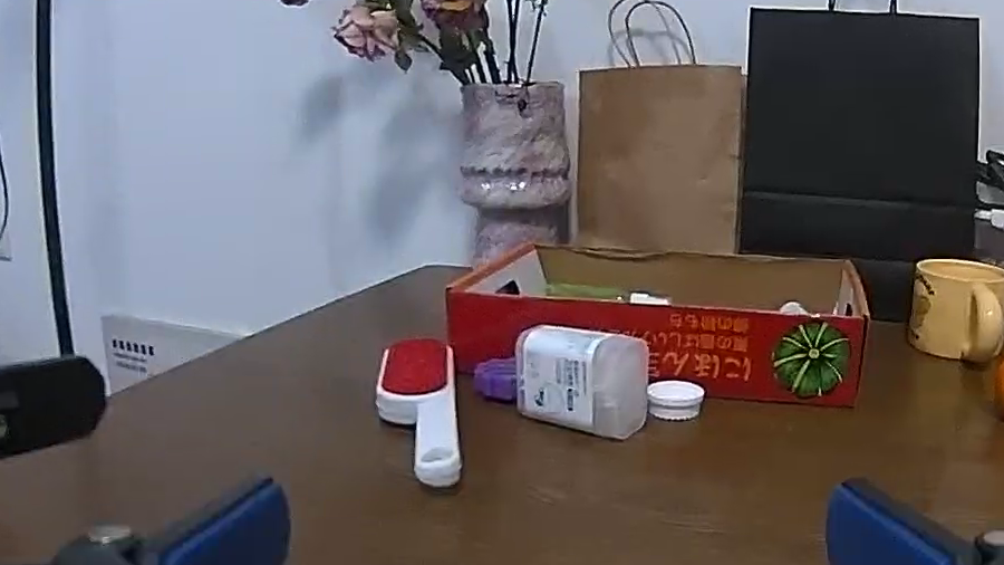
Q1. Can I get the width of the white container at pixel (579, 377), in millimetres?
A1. Roughly 88 millimetres.

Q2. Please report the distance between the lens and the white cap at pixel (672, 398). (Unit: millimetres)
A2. Close to 579 millimetres.

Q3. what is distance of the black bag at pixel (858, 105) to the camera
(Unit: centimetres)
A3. Somewhere near 81.3 centimetres.

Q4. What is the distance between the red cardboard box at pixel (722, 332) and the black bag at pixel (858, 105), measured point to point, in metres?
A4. Looks like 0.360 metres.

